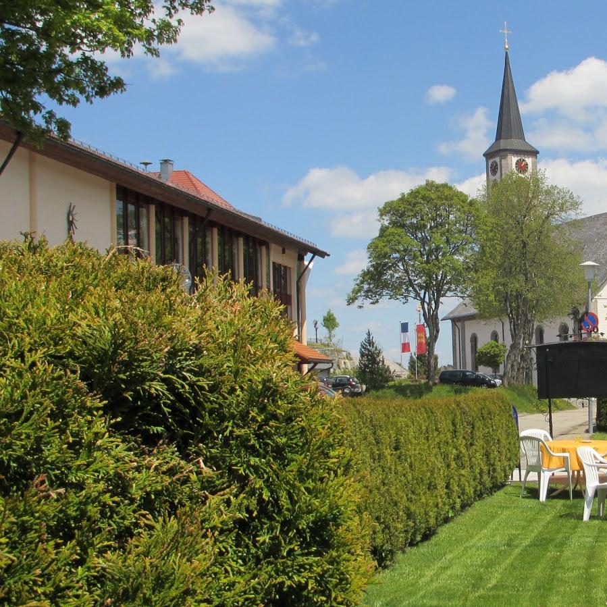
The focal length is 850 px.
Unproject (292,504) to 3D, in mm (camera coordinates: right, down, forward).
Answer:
(-48, 895, 3791)

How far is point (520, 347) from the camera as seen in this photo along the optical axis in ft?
210

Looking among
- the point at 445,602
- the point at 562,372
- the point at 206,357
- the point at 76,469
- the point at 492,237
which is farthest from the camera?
the point at 492,237

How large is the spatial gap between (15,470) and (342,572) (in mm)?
1653

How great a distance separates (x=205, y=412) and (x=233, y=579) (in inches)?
28.1

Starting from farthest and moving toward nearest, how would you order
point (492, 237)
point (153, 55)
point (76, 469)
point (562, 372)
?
1. point (492, 237)
2. point (562, 372)
3. point (153, 55)
4. point (76, 469)

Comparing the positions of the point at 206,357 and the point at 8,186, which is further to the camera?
the point at 8,186

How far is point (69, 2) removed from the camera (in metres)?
11.6

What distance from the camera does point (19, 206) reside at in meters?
19.0

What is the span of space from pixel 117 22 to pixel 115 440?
10.4m

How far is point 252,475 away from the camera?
12.2 feet

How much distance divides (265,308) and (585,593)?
4.85 meters

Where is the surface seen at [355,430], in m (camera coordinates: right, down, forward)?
(0.50, 1.23, 8.27)

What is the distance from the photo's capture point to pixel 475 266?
5591cm

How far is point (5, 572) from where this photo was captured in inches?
110

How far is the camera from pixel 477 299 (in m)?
56.3

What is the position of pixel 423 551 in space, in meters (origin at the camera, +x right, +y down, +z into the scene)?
(1.38, 2.87, 9.83)

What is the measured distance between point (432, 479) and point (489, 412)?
4085 mm

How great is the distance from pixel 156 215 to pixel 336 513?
22540mm

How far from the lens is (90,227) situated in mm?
21859

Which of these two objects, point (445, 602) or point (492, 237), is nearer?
point (445, 602)

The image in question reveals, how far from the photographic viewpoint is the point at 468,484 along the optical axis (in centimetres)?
1274

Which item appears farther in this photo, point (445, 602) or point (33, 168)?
point (33, 168)
